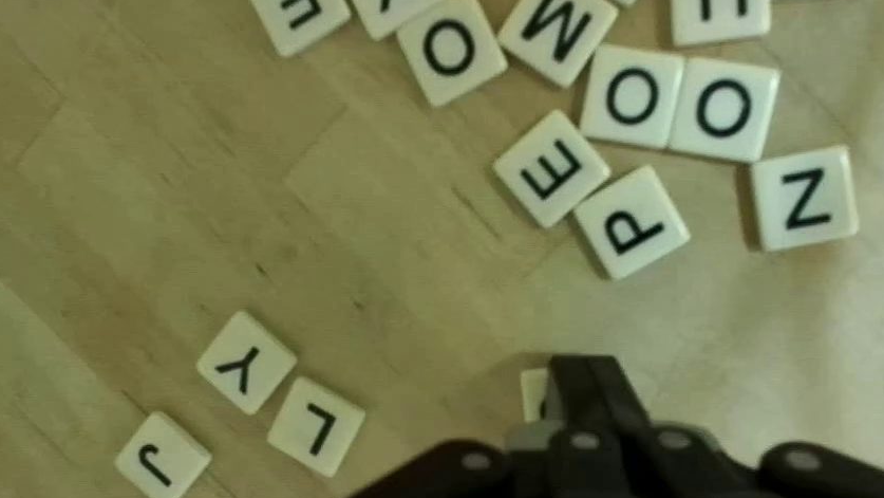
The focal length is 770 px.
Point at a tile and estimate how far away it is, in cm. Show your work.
Pixel: (553, 169)
Endpoints: (517, 198), (585, 140)
Apparent size = √((585 − 517)² + (198 − 140)²) = 89 px
Physical size ≈ 1.9 cm
Depth = focal length × physical size / apparent size = 770 × 1.9 / 89 = 16.4 cm
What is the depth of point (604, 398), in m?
0.146
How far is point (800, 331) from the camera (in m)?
0.168
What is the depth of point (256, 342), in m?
0.185
